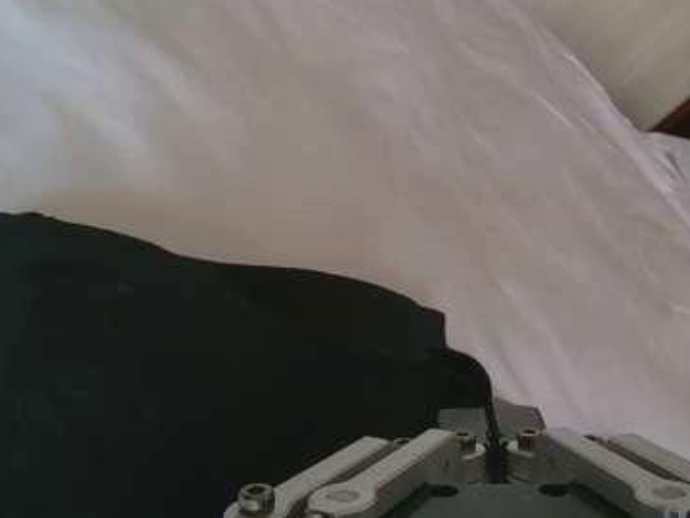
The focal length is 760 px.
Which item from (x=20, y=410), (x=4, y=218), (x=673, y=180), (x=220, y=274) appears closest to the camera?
(x=20, y=410)

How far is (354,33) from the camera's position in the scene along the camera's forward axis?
1.928 ft

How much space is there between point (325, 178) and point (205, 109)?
7.2 cm

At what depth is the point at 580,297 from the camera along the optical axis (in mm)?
577

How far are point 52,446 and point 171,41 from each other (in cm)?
24.2

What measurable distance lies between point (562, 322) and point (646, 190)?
23.31 inches

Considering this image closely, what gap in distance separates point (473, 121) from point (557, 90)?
15.18 inches

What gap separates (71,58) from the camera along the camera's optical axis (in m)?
0.335

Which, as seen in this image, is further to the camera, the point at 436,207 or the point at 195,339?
the point at 436,207

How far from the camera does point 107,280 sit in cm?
25.5

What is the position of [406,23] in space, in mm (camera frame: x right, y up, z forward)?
(58, 218, 695)

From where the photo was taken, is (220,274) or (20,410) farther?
(220,274)

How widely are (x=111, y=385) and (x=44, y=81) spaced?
0.145m

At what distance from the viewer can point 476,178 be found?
1.914ft

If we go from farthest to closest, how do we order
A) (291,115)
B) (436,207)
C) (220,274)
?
1. (436,207)
2. (291,115)
3. (220,274)

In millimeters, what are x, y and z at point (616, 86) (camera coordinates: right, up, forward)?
(1273, 807, 3401)

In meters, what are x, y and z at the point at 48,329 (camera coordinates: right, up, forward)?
(-0.085, -0.021, 0.233)

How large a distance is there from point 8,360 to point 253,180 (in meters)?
0.162

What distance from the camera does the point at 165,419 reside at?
238 mm

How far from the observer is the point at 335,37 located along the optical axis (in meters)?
0.564

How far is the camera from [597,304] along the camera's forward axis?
0.596 metres

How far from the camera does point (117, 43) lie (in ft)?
1.190

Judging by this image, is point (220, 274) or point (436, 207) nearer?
point (220, 274)
